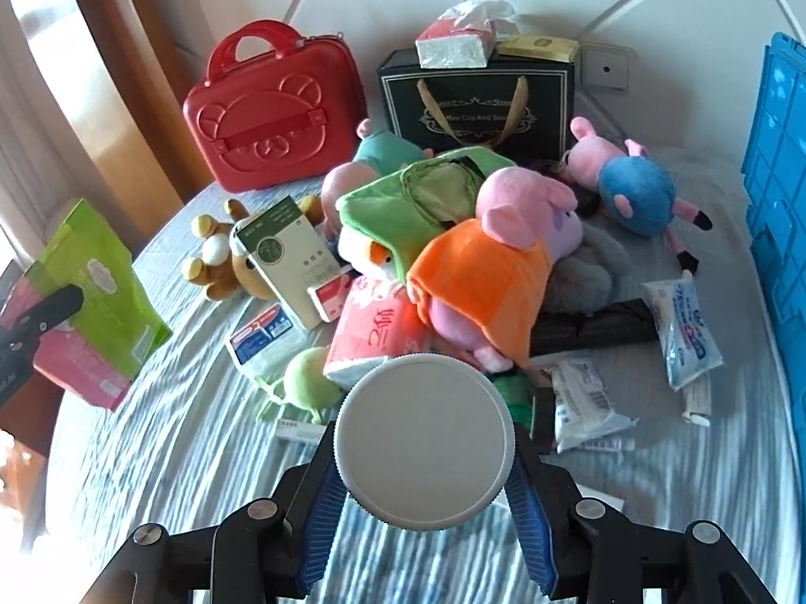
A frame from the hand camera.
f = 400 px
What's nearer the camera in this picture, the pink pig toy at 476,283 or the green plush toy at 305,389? Between the green plush toy at 305,389 and the pink pig toy at 476,283, the nearer to the camera turns out to be the pink pig toy.
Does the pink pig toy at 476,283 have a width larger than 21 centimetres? no
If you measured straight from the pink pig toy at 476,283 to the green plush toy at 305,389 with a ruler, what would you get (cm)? The 3D distance between the pink pig toy at 476,283 and the green plush toy at 305,389 comes to 18.6 centimetres.
